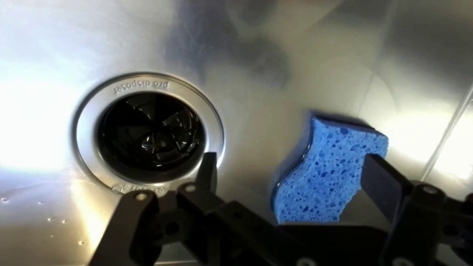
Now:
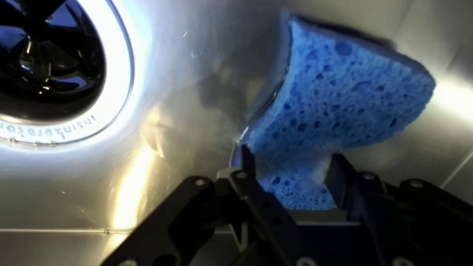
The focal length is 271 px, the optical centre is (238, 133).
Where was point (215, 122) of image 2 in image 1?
[264, 175]
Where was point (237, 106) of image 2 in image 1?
[278, 164]
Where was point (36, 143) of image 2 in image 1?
hidden
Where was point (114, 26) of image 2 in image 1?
[216, 126]
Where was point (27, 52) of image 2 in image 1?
[147, 140]
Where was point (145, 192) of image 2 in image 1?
hidden
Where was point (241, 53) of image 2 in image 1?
[282, 135]
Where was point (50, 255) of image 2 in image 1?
out of view
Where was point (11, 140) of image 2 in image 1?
hidden
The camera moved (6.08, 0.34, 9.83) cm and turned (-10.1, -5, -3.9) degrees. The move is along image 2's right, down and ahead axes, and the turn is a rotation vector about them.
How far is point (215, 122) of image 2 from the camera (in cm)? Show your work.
In image 1: (264, 175)
Lens distortion: small
Corrected for the turn = (264, 175) rotated by (10.1, 5, 3.9) degrees = (286, 130)
Shift in x = 286 − 215 = 71 px
Pixels from centre = 286 − 238 = 48 px
Depth = (focal length × move right − pixels from centre × move ahead) ÷ shift = (271 × 6.08 − 48 × 9.83) ÷ 71 = (1647.68 − 471.84) ÷ 71 = 1175.84 ÷ 71 = 16.6 cm
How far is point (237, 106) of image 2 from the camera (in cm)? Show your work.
In image 1: (278, 164)
Lens distortion: small
Corrected for the turn = (278, 164) rotated by (10.1, 5, 3.9) degrees = (302, 120)
Shift in x = 302 − 237 = 65 px
Pixels from centre = 302 − 238 = 64 px
Depth = (focal length × move right − pixels from centre × move ahead) ÷ shift = (271 × 6.08 − 64 × 9.83) ÷ 65 = (1647.68 − 629.12) ÷ 65 = 1018.56 ÷ 65 = 15.7 cm
